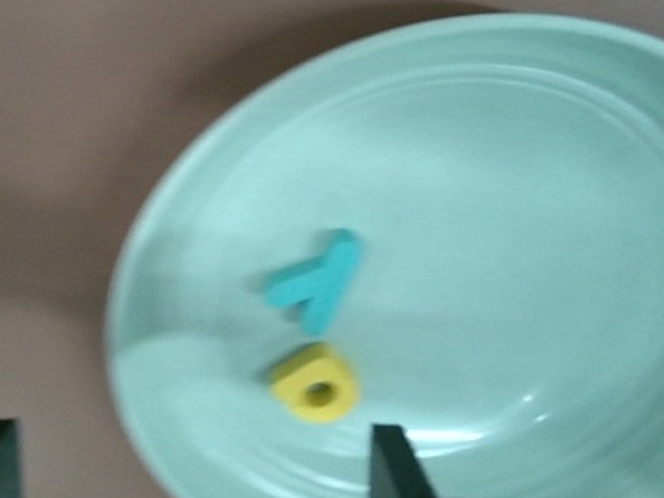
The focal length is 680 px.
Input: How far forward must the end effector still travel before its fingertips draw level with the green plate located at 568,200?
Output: 3.6 cm
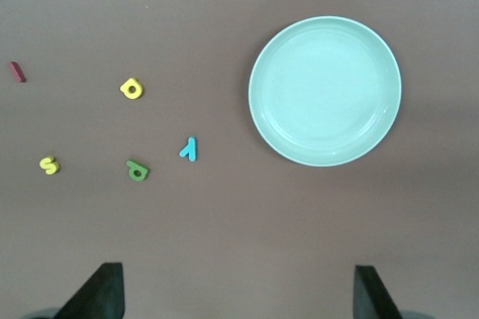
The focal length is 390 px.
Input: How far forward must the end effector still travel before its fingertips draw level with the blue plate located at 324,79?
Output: 37.3 cm
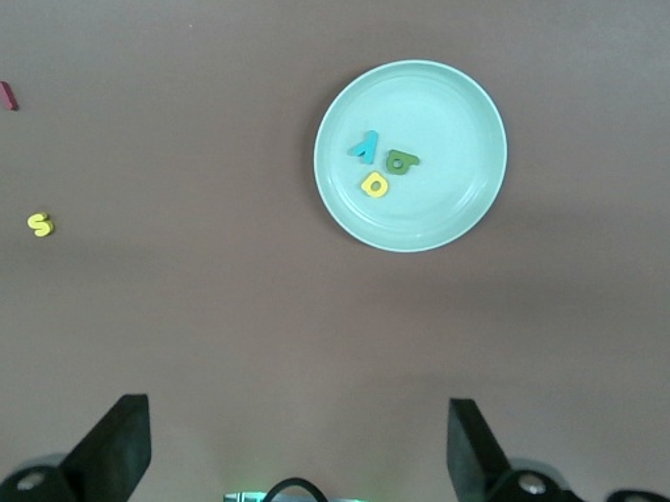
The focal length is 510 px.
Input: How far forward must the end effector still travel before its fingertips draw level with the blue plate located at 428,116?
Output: 38.2 cm
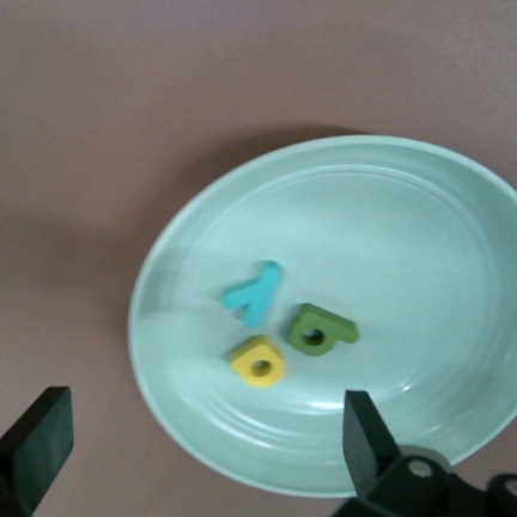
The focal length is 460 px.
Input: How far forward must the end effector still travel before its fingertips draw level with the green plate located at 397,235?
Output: 5.9 cm
